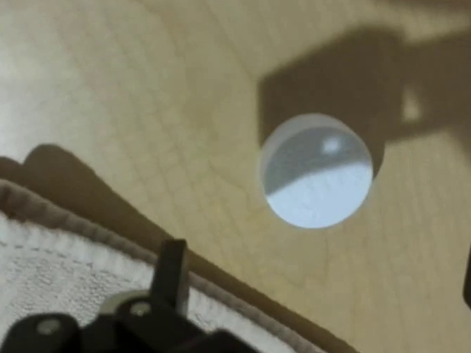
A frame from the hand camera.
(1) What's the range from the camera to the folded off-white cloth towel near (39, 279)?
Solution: roughly 20.3 centimeters
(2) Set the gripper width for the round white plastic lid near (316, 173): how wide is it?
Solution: roughly 4.3 centimeters
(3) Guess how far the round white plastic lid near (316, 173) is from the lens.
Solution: roughly 20.1 centimeters
